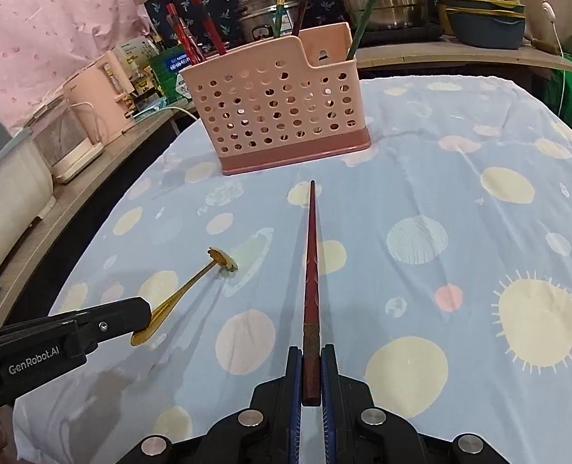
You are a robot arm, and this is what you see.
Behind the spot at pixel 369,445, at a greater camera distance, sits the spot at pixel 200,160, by 38.6 cm.
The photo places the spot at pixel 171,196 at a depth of 39.6 cm.
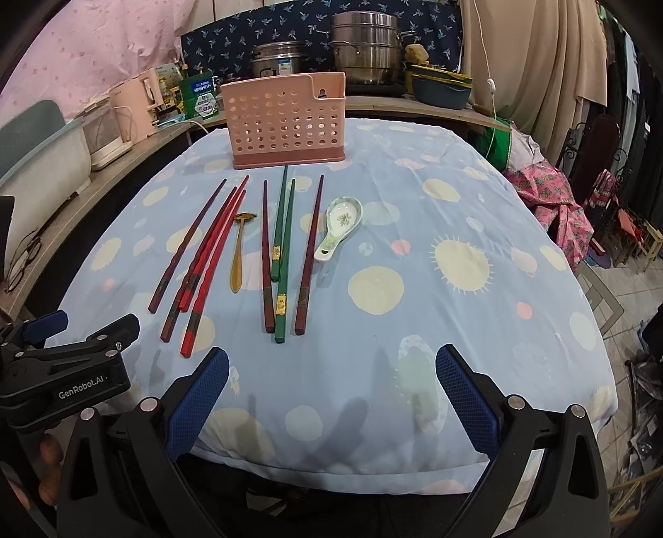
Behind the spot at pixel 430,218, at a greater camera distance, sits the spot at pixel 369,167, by 8.3 cm.
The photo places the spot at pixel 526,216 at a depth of 28.3 cm.
